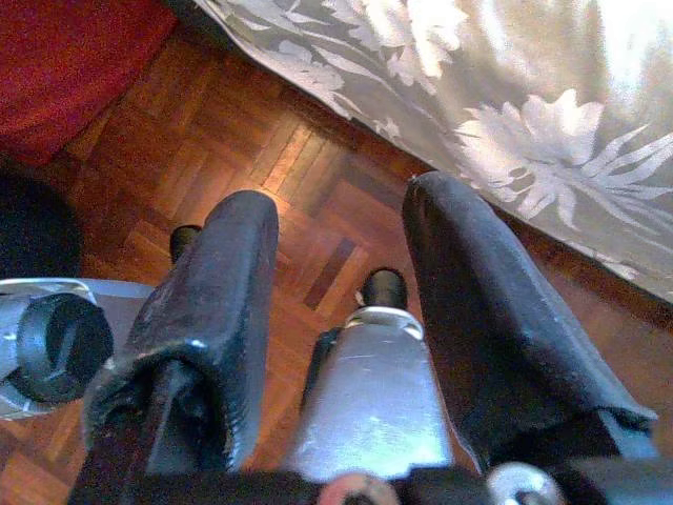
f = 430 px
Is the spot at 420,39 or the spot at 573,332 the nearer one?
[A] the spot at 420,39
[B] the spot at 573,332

B

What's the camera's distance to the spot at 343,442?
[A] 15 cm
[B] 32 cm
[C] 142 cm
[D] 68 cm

A

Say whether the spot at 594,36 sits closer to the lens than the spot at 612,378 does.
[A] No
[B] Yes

A

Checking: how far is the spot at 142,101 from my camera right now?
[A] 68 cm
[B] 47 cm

A

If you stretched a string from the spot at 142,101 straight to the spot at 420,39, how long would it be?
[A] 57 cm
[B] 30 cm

A

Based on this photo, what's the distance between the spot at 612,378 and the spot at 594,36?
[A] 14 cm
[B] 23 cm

B

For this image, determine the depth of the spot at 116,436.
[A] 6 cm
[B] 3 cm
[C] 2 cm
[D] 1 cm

A

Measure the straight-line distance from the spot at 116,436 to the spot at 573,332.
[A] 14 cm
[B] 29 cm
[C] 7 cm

C

